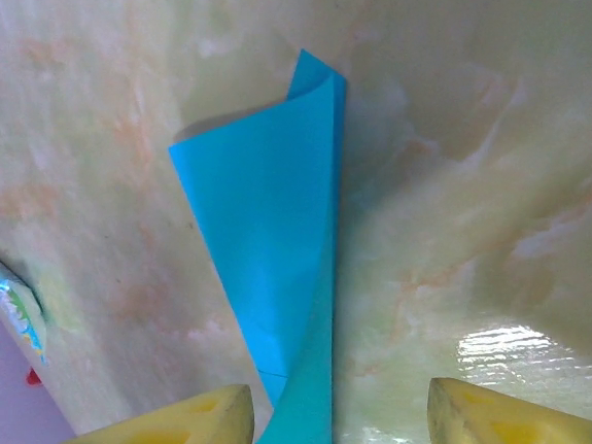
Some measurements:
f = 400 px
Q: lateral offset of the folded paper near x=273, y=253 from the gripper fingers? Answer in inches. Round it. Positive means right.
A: -1
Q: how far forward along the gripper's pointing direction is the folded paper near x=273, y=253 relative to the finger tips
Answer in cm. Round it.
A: 6
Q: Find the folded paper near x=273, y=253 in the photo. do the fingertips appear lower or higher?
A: lower
